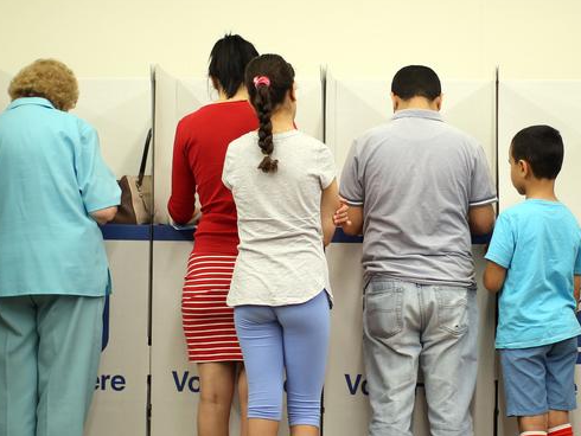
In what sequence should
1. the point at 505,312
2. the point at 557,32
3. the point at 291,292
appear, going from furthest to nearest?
the point at 557,32 → the point at 505,312 → the point at 291,292

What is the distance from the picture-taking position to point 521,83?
246 inches

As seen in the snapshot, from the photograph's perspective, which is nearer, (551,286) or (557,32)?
(551,286)

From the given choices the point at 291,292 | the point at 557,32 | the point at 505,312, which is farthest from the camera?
the point at 557,32

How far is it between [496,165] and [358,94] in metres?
0.55

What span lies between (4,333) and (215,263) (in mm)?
719

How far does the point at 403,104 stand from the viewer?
5.51 m

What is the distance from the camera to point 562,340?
17.5ft

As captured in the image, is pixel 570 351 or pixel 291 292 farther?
pixel 570 351

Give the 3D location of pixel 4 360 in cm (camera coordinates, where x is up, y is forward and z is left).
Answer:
(-43, 537, 87)

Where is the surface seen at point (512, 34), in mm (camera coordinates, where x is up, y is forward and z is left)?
(869, 8418, -1055)

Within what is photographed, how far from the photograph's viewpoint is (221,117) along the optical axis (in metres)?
5.26

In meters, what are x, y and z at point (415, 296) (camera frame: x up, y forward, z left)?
(-0.23, 5.21, -0.37)

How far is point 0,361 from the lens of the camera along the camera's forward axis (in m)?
5.38

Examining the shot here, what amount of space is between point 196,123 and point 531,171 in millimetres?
1051

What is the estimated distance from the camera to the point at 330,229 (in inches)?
195

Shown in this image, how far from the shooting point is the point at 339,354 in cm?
574

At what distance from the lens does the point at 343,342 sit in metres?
5.74

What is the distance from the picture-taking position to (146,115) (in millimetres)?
6551

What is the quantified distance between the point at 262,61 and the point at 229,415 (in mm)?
1297

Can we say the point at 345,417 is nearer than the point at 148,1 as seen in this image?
Yes

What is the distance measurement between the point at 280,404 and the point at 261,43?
3919 millimetres

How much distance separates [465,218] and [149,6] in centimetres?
353
